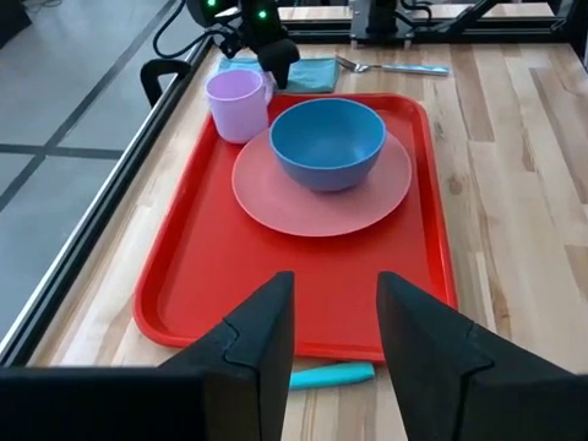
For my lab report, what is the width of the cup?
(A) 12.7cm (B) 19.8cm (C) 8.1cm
(C)
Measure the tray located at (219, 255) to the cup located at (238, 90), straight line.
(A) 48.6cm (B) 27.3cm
(B)
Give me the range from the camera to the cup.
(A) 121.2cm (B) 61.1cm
(B)
